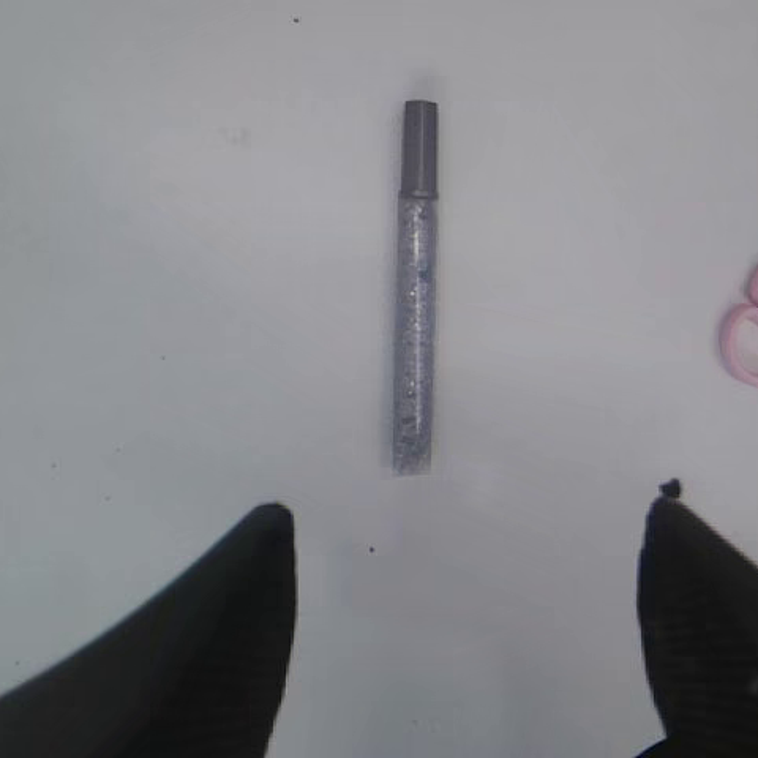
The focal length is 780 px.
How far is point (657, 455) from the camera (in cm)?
29.4
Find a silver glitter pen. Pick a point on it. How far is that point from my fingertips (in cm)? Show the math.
Where the fingertips would meet: pixel (471, 583), depth ≈ 12.0 cm
Silver glitter pen: pixel (416, 204), depth ≈ 26.3 cm
Ahead = object depth - fingertip depth = 26.3 - 12.0 = 14.3 cm
Right of the fingertips ≈ -1.5 cm
Down from the fingertips ≈ -8.6 cm
Straight-line distance = sqrt(ahead^2 + right^2 + down^2) = sqrt(14.3^2 + (-1.5)^2 + (-8.6)^2) = 16.8 cm
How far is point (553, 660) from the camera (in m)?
0.296
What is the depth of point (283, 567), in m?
0.111
